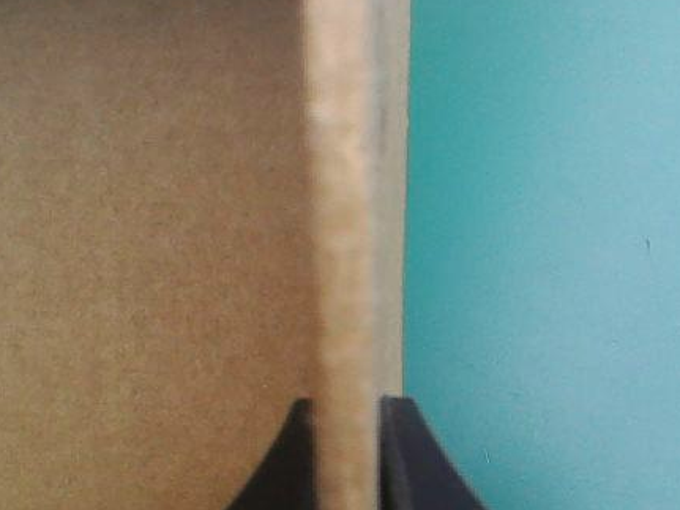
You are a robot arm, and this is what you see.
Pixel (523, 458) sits 433 mm from the camera.
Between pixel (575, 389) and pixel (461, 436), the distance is 69 mm.
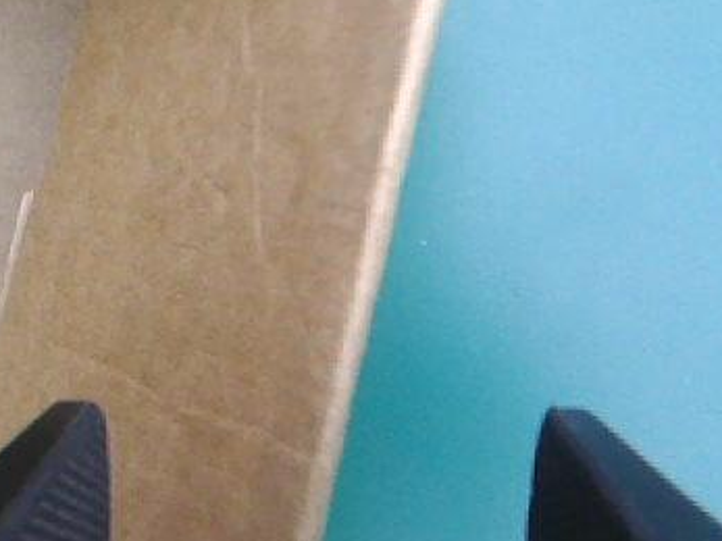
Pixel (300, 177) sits 150 mm from the camera.
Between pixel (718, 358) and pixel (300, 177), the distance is 138 mm.
